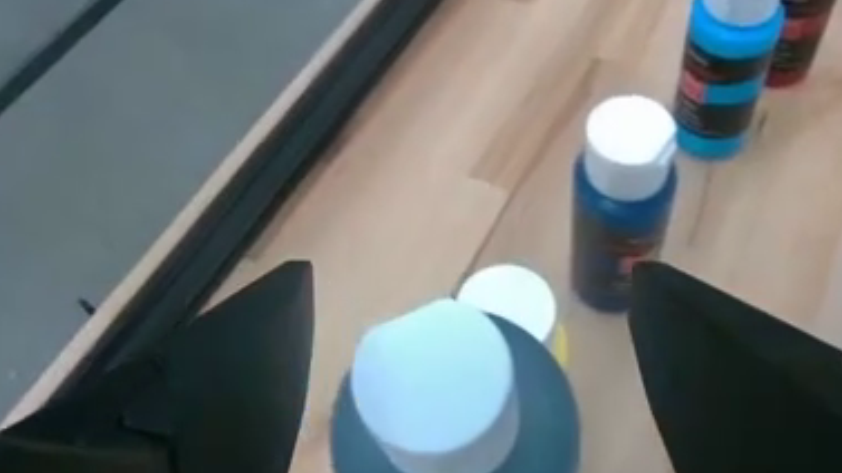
**Question:** In an image editor, if I drag the gripper horizontally until it overlaps the light blue bottle near (733, 50), which direction, left or right, do I drag?
**Answer:** right

**Question:** If the photo is trimmed a little at a time from the top, which of the dark blue bottle near (619, 204) or the pale cap near (452, 431) gets cut off first?
**Answer:** the dark blue bottle

**Question:** Held up as a printed transparency and seen from its reverse side, which side of the pale cap near (452, 431) would the light blue bottle near (733, 50) be on, left or right?
**Answer:** left

**Question:** To bring the dark blue bottle near (619, 204) and the gripper together by moving only the gripper, which way should it go in the camera view: left or right?
**Answer:** right

**Question:** A curtain drawn across the picture starting from the left side would cover which first, the pale cap near (452, 431) or the dark blue bottle near (619, 204)?
**Answer:** the pale cap

